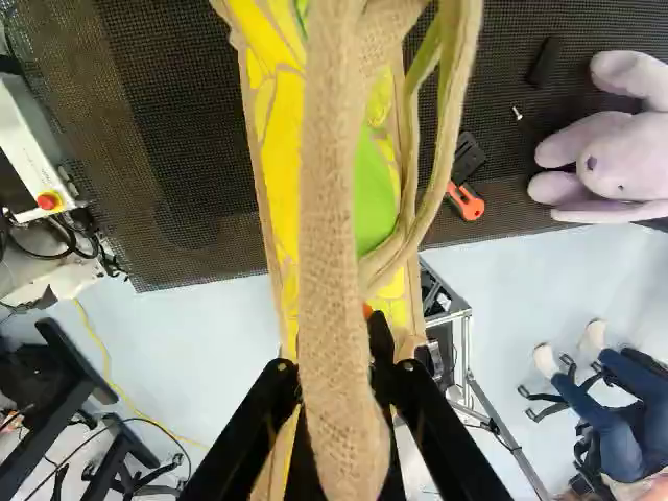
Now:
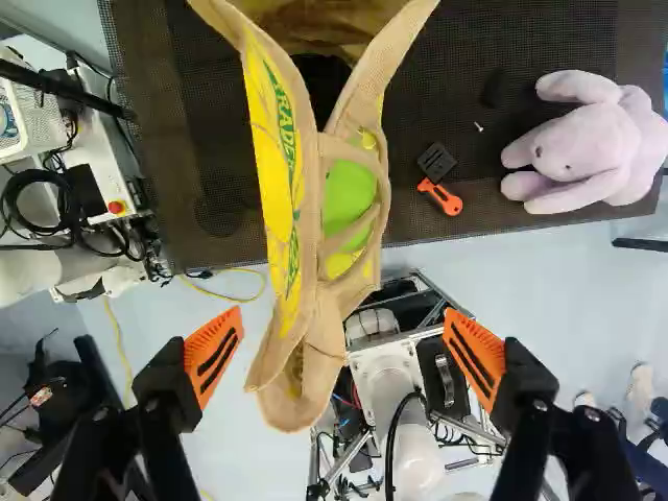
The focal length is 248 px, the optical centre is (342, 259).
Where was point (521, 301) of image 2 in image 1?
[502, 269]
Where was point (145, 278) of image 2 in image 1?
[103, 274]
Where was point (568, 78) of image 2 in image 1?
[636, 68]
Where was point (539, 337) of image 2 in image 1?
[512, 301]
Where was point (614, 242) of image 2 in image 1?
hidden
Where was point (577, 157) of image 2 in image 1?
[637, 179]
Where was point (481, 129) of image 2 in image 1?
[520, 117]
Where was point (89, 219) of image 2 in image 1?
[17, 217]
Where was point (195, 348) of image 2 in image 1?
moved
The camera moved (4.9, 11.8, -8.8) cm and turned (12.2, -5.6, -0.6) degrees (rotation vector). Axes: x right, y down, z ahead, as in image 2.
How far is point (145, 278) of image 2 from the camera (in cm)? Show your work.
In image 1: (103, 274)
Lens distortion: small
With the camera's turn undone = (103, 274) rotated by (-12.2, 5.6, 0.6) degrees = (139, 323)
Parallax in y = 323 - 278 = 45 px
Pixels from centre = 323 - 259 = 64 px
Depth = (focal length × move down - pixels from centre × move ahead) / parallax = (248 × 11.8 - 64 × (-8.8)) / 45 = (2926.4 - (-563.2)) / 45 = 3489.6 / 45 = 77.5 cm
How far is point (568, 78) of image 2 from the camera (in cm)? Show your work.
In image 1: (636, 68)
Lens distortion: too large to triangulate
Depth ≈ 39.3 cm
